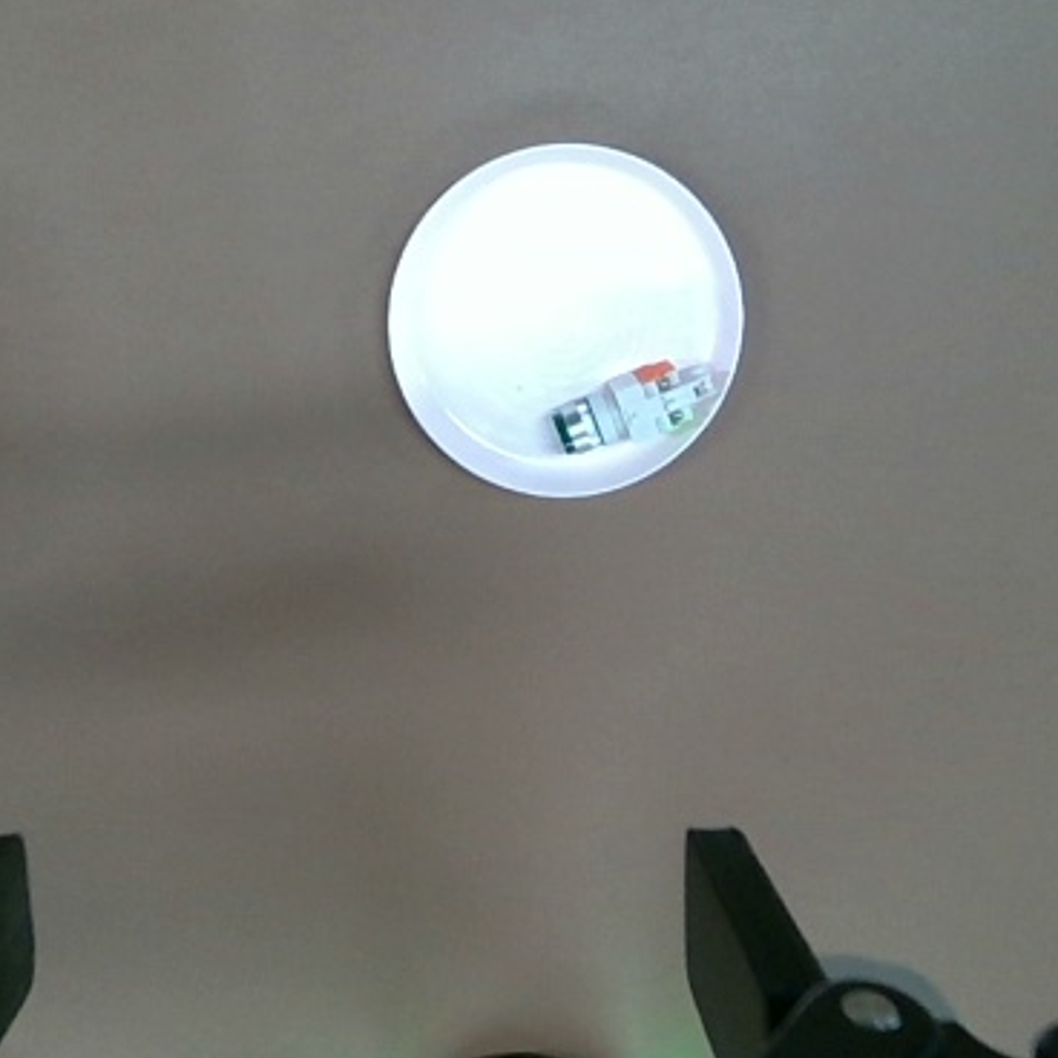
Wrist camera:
| the pink plate width estimate | 18.7 cm. |
